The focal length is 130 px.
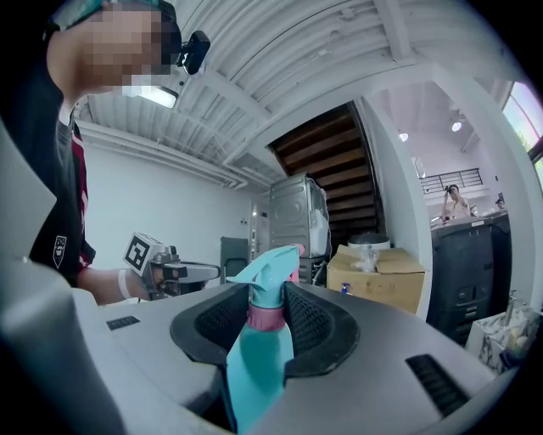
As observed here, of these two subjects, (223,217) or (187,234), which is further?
(223,217)

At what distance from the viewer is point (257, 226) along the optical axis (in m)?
3.13

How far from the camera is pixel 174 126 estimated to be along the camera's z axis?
4.588 ft

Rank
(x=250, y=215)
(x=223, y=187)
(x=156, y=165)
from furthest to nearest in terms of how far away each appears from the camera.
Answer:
(x=250, y=215)
(x=223, y=187)
(x=156, y=165)

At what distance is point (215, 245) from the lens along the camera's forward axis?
2292 mm

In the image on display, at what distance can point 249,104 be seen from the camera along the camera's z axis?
1.17m

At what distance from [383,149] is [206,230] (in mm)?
2860

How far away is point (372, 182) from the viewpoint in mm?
1586

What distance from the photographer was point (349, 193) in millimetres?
1912

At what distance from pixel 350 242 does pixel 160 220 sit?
2787mm

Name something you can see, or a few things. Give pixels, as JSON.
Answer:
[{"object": "bottle", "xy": [259, 349]}]

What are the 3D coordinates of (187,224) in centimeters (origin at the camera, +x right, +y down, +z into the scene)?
(-146.4, 14.3, 199.6)

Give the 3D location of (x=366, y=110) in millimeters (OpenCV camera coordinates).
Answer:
(1110, -1247, 1047)

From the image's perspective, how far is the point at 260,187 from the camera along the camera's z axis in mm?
3297

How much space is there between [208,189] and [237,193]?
2.331 feet

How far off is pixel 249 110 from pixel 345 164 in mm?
1487

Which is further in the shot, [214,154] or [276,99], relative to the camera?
[214,154]

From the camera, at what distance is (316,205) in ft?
4.21
